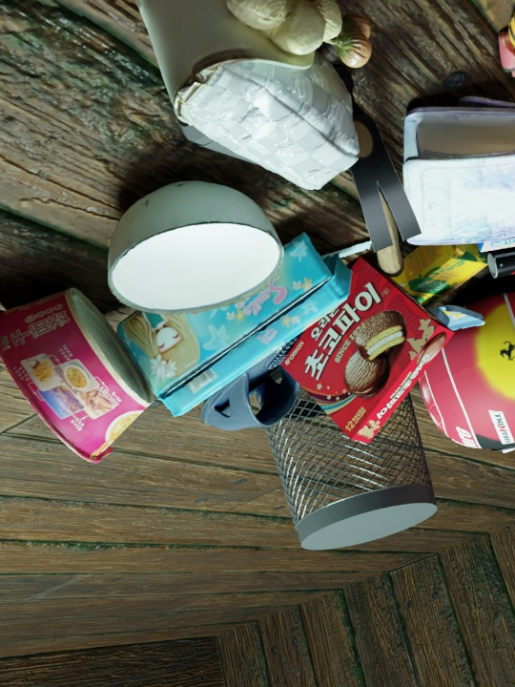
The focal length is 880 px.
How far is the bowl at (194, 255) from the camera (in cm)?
77.8
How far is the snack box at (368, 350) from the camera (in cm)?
95.4
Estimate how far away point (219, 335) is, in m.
0.848
